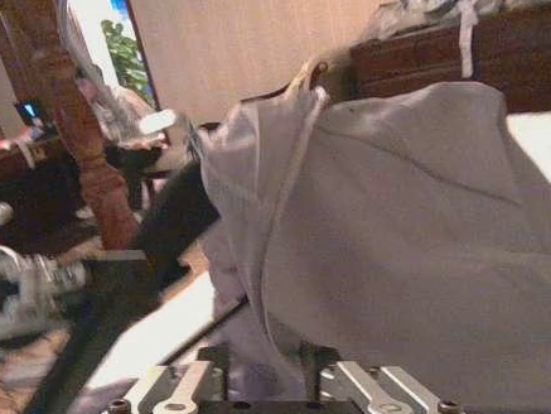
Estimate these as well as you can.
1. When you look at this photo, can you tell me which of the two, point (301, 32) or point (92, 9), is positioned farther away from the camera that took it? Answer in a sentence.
I'd go with point (92, 9).
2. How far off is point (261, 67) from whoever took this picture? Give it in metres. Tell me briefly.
Looks like 4.18 m.
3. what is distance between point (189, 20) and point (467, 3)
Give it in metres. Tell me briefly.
Roughly 2.36 m.
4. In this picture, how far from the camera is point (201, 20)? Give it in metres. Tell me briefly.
4.29 m or so.
